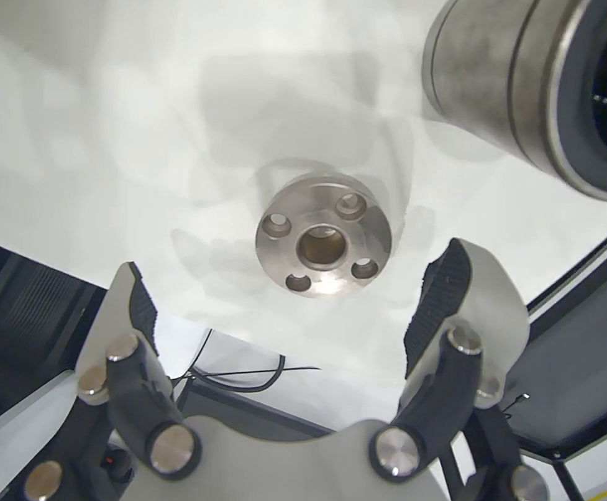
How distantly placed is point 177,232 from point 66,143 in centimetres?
6.2

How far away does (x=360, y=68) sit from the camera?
105mm

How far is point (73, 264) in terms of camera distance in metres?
0.16

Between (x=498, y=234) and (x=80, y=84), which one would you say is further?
(x=498, y=234)

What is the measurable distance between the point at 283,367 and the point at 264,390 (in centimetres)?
14.4

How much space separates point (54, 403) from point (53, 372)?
0.05m

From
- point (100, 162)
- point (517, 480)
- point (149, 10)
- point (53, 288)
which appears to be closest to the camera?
point (517, 480)

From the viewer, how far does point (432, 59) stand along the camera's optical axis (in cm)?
9.3

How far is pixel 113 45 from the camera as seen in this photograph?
4.09 inches

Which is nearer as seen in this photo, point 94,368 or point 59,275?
point 94,368

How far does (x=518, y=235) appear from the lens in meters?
0.14

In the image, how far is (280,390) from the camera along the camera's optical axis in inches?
45.08

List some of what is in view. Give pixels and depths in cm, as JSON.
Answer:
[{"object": "round metal flange", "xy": [322, 253], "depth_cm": 12.0}, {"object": "metal cylinder", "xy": [531, 73], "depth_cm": 4.9}]

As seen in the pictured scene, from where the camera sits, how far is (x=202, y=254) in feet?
0.51

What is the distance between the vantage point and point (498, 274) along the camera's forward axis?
0.09m

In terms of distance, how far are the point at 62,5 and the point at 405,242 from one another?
16.8 cm

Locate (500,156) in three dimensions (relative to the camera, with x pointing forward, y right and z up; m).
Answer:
(0.119, 0.080, 0.038)

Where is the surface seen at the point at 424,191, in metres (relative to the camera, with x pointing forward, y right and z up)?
(0.129, 0.052, 0.026)
